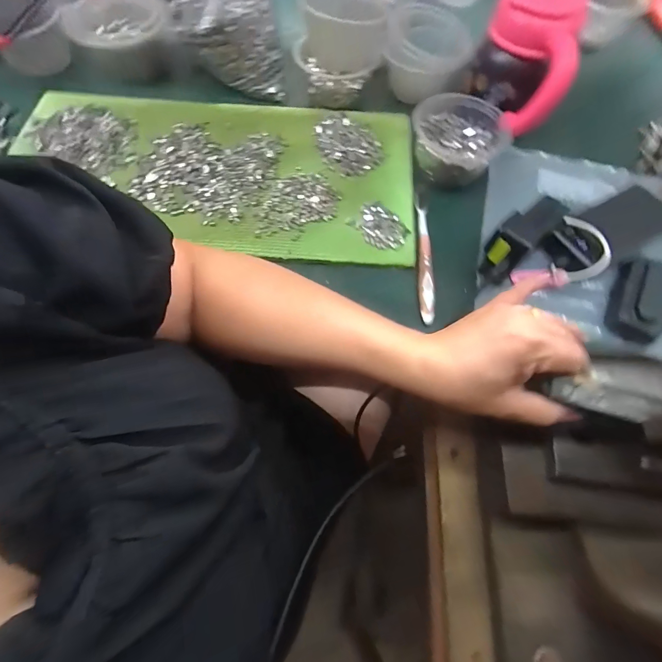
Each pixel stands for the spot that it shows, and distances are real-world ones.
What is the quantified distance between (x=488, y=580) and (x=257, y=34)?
667 millimetres

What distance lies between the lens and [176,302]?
0.257 meters

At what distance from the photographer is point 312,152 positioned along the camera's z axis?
464mm

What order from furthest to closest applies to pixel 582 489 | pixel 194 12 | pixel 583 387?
1. pixel 194 12
2. pixel 582 489
3. pixel 583 387

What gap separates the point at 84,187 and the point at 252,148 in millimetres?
296

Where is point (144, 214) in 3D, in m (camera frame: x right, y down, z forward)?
(-0.122, -0.076, 0.226)

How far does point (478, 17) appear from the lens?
2.224 feet

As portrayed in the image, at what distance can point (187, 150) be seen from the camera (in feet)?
1.485

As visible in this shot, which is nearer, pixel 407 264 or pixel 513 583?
pixel 513 583

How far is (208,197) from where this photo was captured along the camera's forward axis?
425 mm

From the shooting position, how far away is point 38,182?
0.206 m

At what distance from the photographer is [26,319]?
0.509 feet

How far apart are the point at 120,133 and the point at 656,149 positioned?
765mm

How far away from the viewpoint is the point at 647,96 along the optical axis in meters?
0.693

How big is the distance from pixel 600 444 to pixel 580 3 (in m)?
0.515

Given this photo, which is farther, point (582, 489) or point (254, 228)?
point (254, 228)

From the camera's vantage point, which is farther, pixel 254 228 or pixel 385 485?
pixel 385 485

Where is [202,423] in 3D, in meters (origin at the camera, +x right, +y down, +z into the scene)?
(-0.074, 0.053, 0.199)

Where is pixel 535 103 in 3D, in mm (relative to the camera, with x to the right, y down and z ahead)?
(245, -272, 414)

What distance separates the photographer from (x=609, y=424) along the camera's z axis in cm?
26.8

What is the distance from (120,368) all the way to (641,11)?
0.890 m

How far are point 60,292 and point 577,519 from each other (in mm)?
372

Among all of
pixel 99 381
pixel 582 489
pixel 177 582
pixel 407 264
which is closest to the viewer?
pixel 177 582
